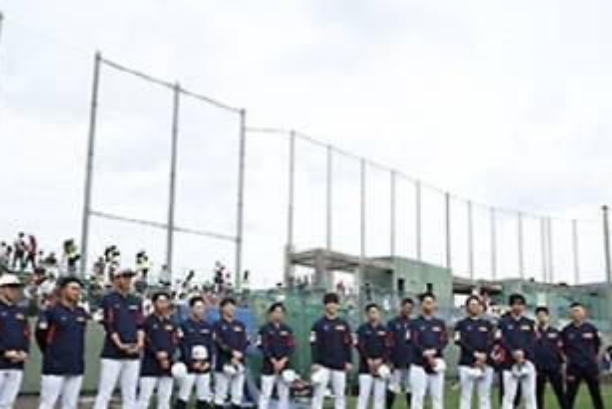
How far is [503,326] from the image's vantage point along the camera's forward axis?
11.3 metres

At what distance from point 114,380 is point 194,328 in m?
1.89

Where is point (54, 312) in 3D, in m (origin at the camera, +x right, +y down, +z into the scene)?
(-3.56, 1.57, 9.42)

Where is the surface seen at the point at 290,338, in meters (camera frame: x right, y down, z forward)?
(-0.26, 2.51, 11.81)

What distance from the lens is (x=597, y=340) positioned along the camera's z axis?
11.5 m

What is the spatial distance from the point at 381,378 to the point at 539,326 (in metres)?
3.17

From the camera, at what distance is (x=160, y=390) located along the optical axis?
1056cm

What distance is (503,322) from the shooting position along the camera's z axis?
1135cm

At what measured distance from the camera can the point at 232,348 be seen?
12.1m

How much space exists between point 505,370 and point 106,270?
1374 centimetres

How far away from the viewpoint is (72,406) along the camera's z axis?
29.2ft

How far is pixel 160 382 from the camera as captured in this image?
34.8 ft

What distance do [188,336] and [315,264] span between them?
67.7ft

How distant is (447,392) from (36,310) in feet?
38.9

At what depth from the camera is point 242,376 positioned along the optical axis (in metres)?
12.2

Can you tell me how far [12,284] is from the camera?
29.5 ft

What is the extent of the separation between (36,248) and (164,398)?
11223mm

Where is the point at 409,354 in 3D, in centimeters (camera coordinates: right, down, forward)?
(193, 277, 1147)
